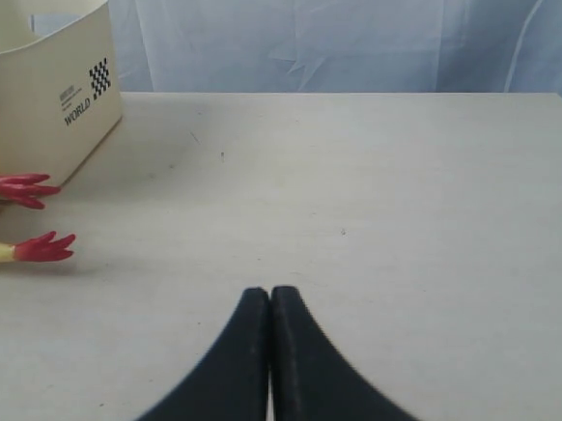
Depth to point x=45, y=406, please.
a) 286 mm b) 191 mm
a
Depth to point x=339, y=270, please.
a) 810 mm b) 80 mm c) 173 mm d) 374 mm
d
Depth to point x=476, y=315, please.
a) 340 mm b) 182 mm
a
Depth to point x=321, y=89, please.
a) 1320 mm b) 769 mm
b
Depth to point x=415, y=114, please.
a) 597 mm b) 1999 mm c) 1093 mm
a
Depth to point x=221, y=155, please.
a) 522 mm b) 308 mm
a
